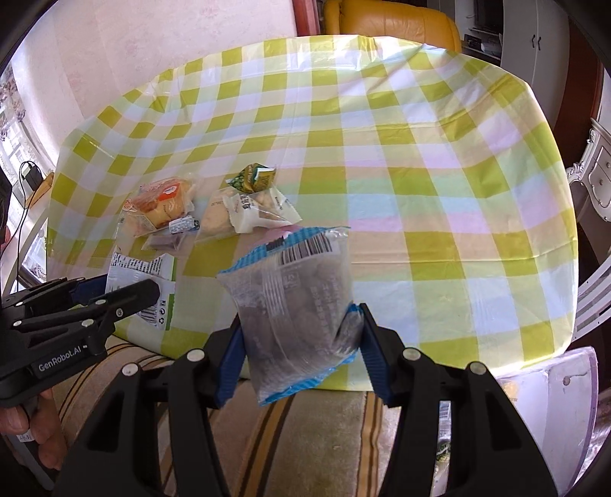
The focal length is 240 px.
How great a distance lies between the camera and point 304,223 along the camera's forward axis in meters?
0.243

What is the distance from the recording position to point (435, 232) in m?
0.216

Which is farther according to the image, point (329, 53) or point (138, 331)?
point (329, 53)

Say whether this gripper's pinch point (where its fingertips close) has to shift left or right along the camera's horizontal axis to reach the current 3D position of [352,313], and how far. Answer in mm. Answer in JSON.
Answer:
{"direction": "right", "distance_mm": 20}

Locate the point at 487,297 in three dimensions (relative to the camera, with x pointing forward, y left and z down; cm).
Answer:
(16.7, -17.1, 4.2)

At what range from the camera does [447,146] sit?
0.282 m

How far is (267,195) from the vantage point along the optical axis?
24.5 cm

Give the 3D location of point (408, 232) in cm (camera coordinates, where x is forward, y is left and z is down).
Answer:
(22.2, -10.5, -2.0)

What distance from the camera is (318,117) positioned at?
15.14 inches

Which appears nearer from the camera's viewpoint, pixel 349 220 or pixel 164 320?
pixel 164 320

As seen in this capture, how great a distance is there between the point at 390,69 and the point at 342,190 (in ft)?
1.196

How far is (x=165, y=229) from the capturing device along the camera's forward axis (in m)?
0.267

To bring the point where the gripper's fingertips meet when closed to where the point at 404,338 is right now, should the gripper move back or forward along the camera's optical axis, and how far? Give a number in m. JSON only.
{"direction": "forward", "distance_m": 0.035}

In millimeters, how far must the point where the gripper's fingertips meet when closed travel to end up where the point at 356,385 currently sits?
77

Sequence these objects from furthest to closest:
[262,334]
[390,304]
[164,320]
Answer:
1. [390,304]
2. [164,320]
3. [262,334]

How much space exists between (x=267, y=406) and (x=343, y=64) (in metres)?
0.615

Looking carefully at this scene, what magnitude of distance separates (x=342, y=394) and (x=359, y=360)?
0.096 ft

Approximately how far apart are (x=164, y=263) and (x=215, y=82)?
53.7cm

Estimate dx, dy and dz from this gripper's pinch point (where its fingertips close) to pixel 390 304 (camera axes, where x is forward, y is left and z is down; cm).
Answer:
(5.3, -7.0, 0.7)

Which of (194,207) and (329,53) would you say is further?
(329,53)

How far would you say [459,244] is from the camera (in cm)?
20.4

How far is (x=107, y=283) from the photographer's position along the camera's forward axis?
0.125 metres

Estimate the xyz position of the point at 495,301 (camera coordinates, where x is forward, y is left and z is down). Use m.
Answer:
(0.163, -0.179, 0.046)

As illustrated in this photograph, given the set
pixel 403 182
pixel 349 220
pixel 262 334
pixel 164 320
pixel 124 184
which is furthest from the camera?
pixel 124 184

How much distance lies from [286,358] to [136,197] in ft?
0.934

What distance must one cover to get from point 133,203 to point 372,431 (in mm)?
344

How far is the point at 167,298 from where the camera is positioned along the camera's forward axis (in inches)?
5.65
